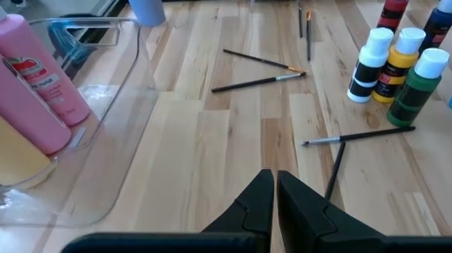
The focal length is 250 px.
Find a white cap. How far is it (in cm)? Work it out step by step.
Position in the image: (431, 65)
Endpoints: (421, 57), (444, 70)
Apparent size = √((444 - 421)² + (70 - 57)²) = 26 px
Real size ≈ 2.7 cm
Depth = focal length · real size / apparent size = 250 · 2.7 / 26 = 26.0 cm
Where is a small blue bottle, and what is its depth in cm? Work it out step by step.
Position in the image: (439, 22)
Endpoints: (427, 19), (448, 30)
Apparent size = √((448 - 427)² + (30 - 19)²) = 24 px
Real size ≈ 3.4 cm
Depth = focal length · real size / apparent size = 250 · 3.4 / 24 = 35.4 cm
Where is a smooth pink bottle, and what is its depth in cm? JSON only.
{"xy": [26, 112], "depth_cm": 27.7}
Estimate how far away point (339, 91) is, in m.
0.38
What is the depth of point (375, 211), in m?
0.26
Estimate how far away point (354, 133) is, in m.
0.33
